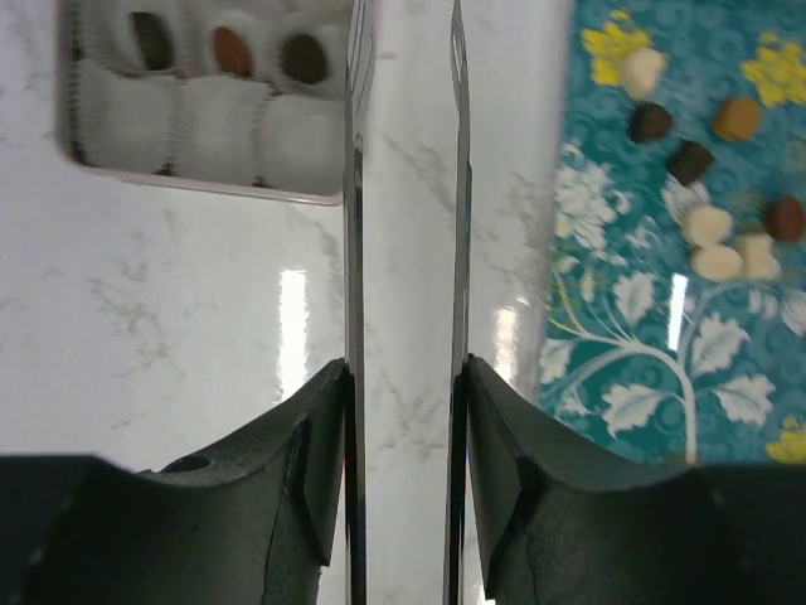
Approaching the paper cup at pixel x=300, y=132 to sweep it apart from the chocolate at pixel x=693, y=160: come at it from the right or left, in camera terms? right
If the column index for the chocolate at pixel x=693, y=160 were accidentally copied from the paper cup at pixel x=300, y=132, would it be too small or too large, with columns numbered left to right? too small
